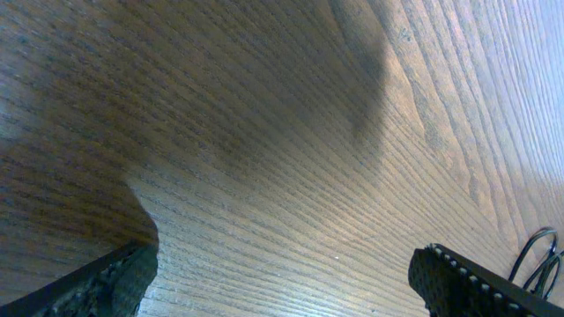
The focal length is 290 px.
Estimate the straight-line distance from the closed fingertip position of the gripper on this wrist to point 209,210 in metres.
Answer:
0.033

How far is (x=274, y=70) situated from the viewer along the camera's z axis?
0.345 ft

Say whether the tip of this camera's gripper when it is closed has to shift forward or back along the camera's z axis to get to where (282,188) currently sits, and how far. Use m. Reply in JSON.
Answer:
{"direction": "forward", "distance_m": 0.027}

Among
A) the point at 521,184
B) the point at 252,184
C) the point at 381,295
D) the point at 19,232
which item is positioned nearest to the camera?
the point at 19,232

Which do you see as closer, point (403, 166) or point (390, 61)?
point (390, 61)

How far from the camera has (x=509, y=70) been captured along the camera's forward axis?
0.202 meters

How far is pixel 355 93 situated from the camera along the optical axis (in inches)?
5.09

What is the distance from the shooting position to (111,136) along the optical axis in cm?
8.3

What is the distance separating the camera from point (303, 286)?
0.478 feet

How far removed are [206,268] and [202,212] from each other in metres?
0.024

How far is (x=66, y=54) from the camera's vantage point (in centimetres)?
7.3

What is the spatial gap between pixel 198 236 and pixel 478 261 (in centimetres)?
27.7

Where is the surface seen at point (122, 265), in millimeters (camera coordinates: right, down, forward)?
(-47, 31, 82)

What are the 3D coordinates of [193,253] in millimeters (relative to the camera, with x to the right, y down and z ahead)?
(-34, 35, 107)

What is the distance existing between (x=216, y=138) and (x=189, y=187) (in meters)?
0.020

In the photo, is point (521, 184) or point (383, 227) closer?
point (383, 227)

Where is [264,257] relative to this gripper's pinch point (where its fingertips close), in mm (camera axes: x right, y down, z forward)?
(-8, 10, 31)

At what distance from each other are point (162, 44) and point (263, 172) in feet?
0.186

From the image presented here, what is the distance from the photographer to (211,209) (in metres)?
0.107

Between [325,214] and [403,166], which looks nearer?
[325,214]

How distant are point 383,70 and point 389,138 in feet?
0.119

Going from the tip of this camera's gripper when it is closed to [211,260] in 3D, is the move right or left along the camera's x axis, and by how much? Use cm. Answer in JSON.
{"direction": "left", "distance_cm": 2.8}

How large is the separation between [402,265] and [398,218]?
0.041 m

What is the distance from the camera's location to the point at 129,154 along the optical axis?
8.7cm

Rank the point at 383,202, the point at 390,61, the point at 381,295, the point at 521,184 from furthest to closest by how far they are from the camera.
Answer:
1. the point at 521,184
2. the point at 381,295
3. the point at 383,202
4. the point at 390,61

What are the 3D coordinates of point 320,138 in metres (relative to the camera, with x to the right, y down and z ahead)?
(0.016, -0.009, 0.126)

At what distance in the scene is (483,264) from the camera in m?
0.278
